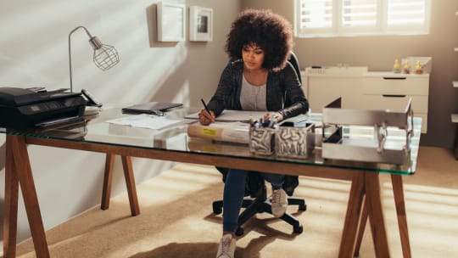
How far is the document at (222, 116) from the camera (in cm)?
223.6
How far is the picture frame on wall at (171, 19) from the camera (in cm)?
372.3
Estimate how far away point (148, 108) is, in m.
2.462
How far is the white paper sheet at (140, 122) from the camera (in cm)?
214.8
